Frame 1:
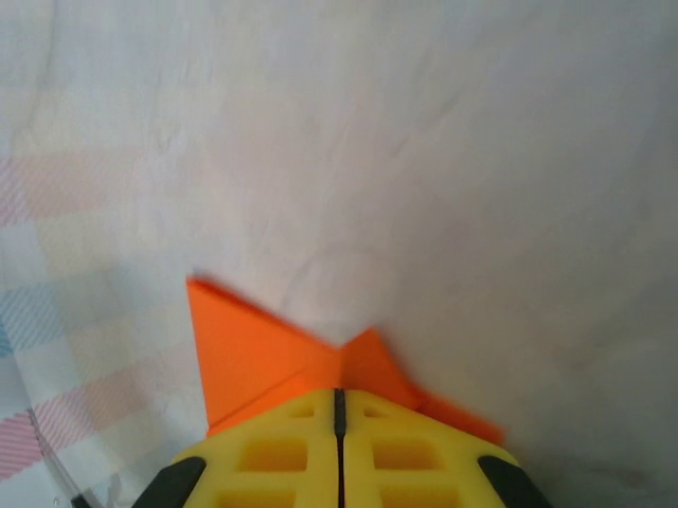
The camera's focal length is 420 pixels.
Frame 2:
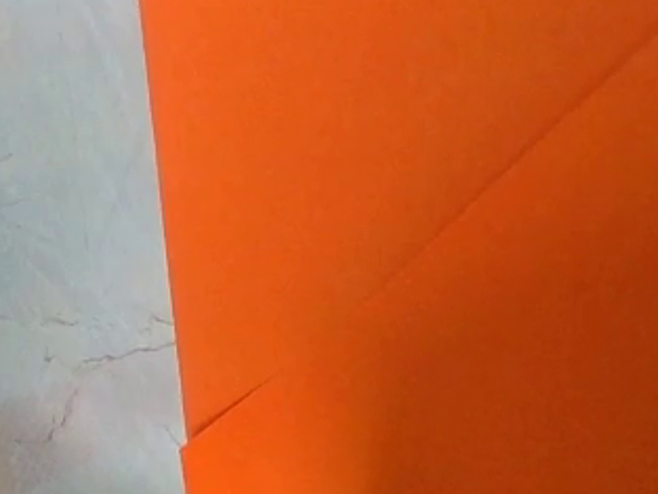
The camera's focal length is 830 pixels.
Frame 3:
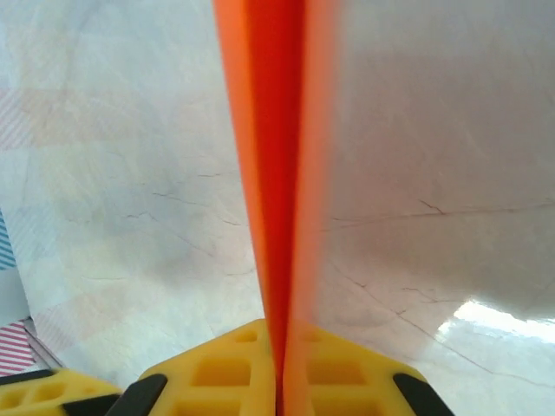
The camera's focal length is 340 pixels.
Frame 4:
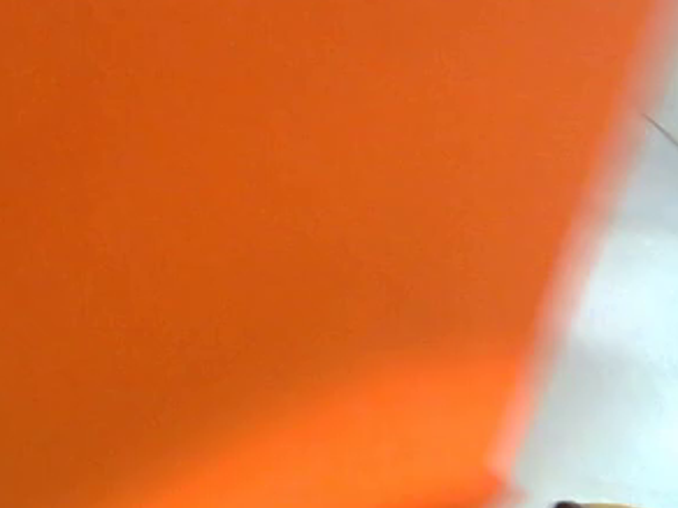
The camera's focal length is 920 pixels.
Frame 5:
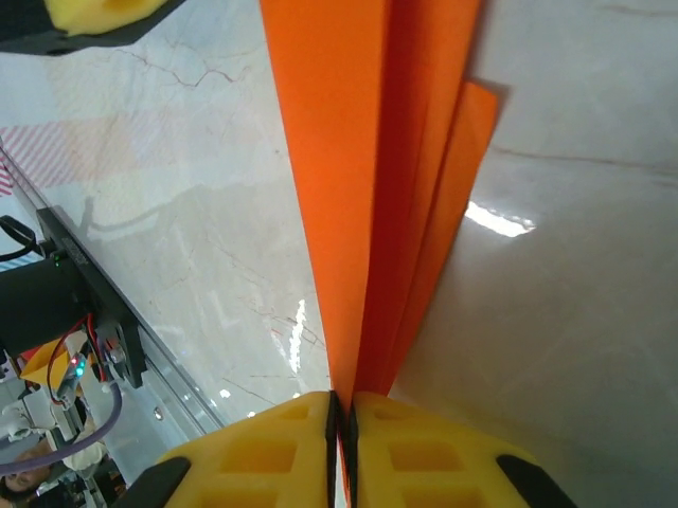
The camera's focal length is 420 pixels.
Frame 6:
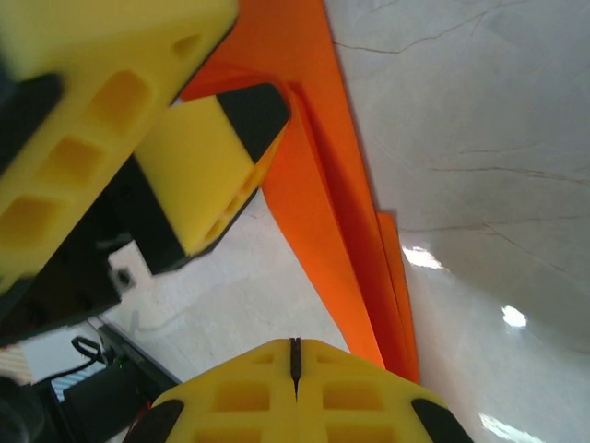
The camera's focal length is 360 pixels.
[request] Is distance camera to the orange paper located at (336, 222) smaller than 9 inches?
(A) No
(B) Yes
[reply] (B)
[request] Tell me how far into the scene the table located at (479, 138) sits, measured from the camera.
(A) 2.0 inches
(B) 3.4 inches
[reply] (B)
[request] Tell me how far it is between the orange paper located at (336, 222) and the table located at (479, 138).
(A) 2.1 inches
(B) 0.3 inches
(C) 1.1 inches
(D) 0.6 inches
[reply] (A)
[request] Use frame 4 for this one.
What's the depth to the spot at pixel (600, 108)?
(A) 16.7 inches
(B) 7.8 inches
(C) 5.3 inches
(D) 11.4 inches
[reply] (C)
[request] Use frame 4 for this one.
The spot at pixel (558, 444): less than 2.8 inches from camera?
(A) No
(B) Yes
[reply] (A)
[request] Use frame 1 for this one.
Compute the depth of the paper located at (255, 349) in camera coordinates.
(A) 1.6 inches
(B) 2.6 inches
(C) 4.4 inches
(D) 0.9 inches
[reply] (C)
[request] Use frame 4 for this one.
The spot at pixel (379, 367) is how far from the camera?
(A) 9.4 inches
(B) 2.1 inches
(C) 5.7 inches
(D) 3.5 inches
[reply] (C)
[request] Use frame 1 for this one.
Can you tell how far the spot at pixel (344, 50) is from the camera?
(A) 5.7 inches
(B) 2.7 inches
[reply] (B)
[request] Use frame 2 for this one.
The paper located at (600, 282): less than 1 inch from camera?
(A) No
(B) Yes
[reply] (A)
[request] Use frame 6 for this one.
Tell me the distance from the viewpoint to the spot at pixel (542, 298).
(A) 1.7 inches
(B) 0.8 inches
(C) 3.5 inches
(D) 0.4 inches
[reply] (C)
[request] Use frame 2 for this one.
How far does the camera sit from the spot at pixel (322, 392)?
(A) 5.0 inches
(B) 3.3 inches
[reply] (B)
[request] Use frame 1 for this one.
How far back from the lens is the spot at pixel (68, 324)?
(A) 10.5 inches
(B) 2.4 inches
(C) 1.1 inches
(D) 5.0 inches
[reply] (A)
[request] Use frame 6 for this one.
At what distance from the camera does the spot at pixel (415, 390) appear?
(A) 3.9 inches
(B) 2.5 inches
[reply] (B)
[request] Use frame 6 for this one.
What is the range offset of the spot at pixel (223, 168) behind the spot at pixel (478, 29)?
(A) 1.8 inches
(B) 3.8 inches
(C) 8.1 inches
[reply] (A)
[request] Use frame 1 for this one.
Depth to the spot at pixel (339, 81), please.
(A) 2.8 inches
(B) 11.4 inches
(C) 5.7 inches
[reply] (A)
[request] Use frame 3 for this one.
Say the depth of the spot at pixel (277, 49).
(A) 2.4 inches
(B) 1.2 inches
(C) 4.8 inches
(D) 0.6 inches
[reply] (C)
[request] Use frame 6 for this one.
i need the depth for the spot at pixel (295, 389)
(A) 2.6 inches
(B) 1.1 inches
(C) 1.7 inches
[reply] (A)
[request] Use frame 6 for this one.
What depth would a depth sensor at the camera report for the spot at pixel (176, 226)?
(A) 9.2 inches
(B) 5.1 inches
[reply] (B)
